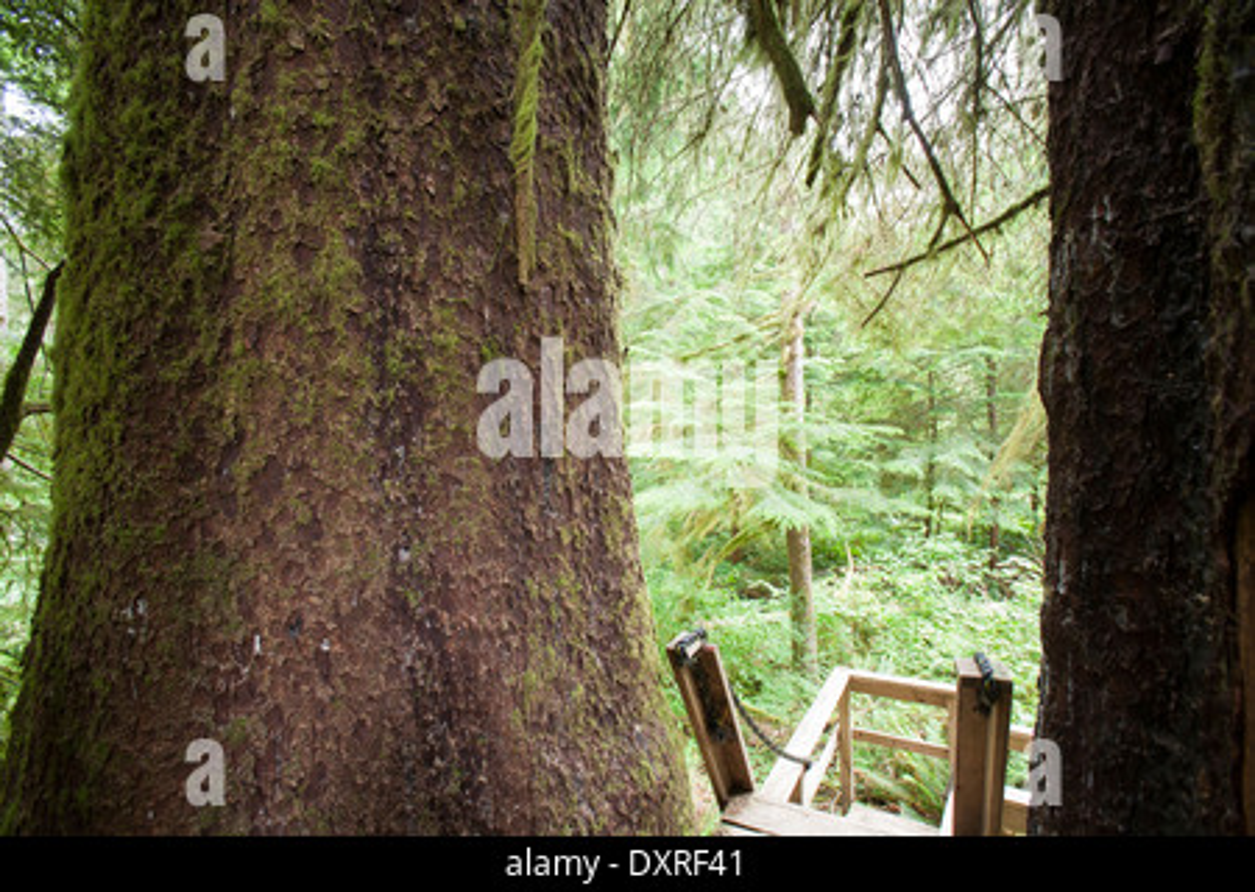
**Question:** Checking: how far is the point at [107, 628] from my camera right now? Use feet. Return JSON.
**Answer:** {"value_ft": 4.8}

**Question:** Between the wooden railing post seen at [712, 714] and the point at [369, 319], what's closest to the camera? Return JSON.
**Answer:** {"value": "point at [369, 319]"}

**Question:** Tell me how far into the scene the hanging branch seen at [966, 238] sits, measured from the camera. Use feet. Return JSON.
**Answer:** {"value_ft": 10.4}

**Question:** distance from camera to the point at [386, 648]? Use feet. Return JSON.
**Answer:** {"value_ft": 4.7}

